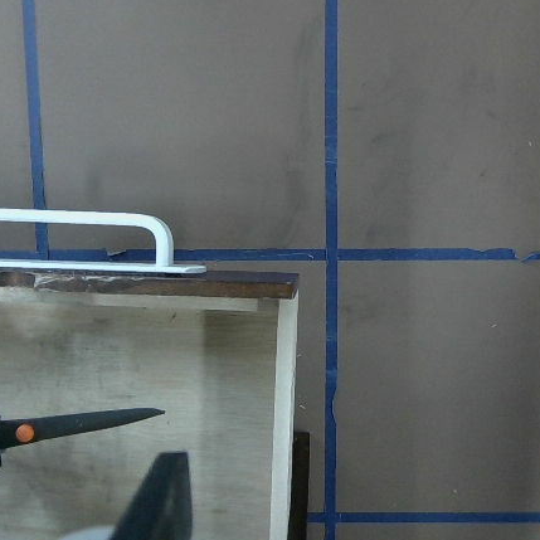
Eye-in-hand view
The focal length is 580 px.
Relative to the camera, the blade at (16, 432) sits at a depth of 0.348 metres.
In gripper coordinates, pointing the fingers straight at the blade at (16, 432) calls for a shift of 0.195 metres left and 0.070 metres down.
